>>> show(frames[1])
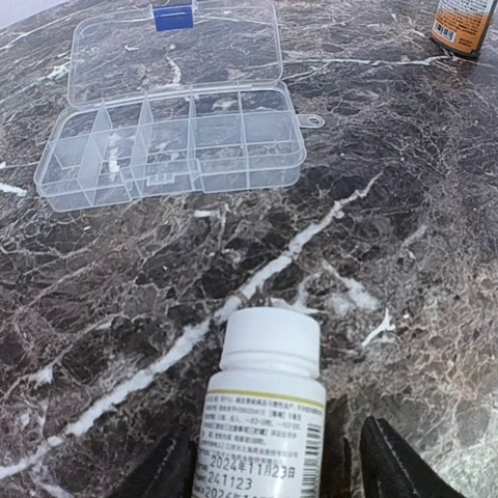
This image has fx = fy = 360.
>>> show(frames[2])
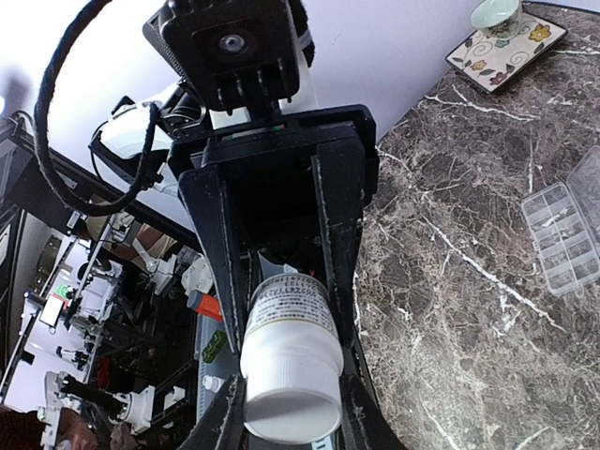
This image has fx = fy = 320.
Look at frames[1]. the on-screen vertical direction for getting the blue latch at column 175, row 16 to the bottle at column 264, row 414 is down
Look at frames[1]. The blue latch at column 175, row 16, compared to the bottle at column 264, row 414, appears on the left side in the image.
